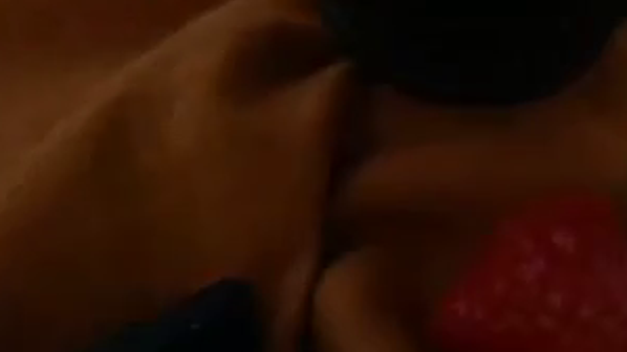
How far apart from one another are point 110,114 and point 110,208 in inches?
0.68

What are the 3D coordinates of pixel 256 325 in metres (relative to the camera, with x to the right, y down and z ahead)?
(-0.008, 0.022, 0.103)

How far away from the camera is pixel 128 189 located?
0.106 meters

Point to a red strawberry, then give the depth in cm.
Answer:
(563,296), 9.3 cm

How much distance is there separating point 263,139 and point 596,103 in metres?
0.066

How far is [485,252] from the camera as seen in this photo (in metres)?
0.105

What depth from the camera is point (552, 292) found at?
0.094 m

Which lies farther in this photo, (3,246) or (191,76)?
(191,76)

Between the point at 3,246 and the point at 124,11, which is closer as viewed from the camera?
the point at 3,246

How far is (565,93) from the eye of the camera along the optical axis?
13.1 cm

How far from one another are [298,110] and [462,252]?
0.037m

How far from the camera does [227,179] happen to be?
4.20 inches

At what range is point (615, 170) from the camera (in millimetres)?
118

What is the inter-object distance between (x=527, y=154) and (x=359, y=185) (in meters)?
0.033

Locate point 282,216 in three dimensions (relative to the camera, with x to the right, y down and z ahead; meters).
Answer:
(-0.004, 0.006, 0.106)

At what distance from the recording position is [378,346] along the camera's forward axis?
9.4 centimetres

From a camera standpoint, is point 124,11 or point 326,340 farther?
point 124,11

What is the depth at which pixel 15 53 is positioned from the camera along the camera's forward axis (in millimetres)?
145
